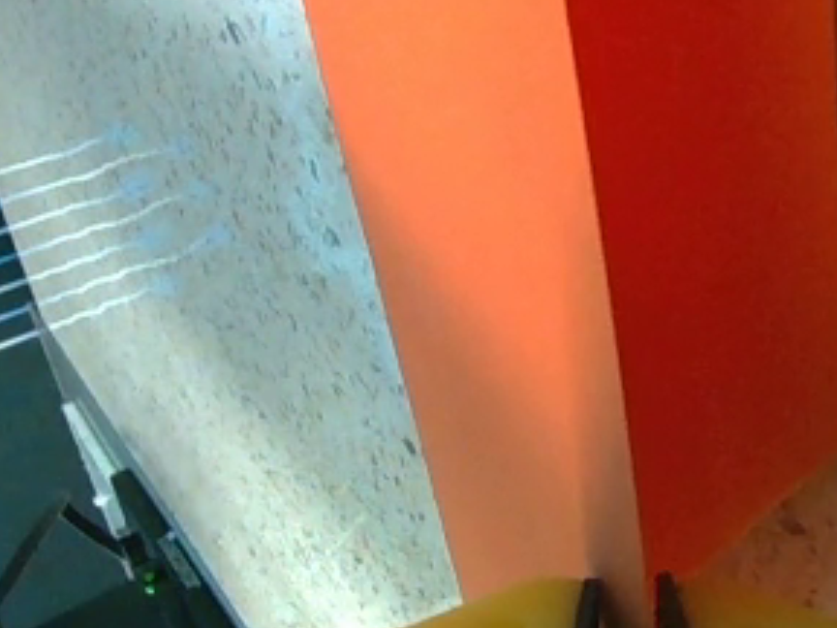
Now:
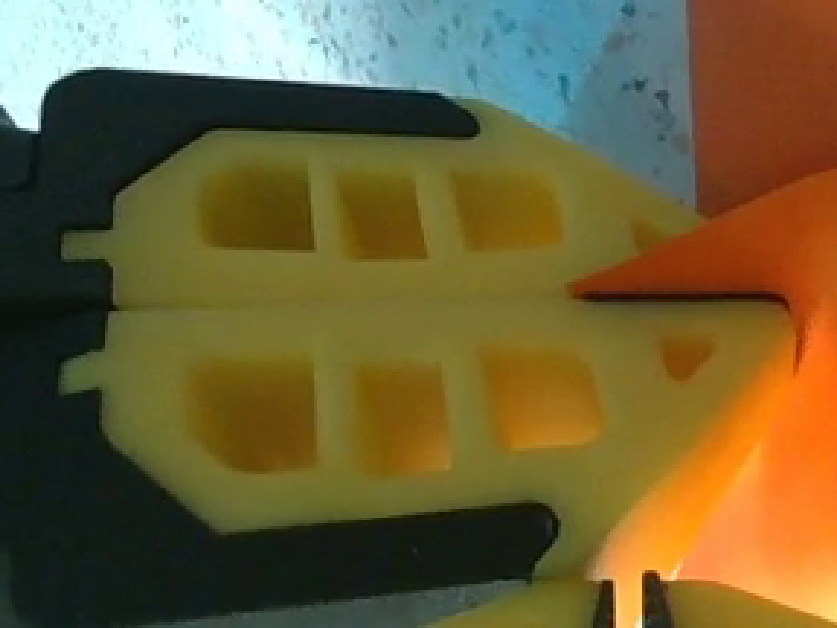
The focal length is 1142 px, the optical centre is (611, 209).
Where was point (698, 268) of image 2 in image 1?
moved
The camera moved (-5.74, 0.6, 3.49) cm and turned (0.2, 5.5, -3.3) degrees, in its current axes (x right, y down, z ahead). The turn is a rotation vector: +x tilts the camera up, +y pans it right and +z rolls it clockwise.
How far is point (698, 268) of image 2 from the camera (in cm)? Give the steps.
In image 1: it moved, so can't triangulate
Depth by eye ≈ 10.8 cm
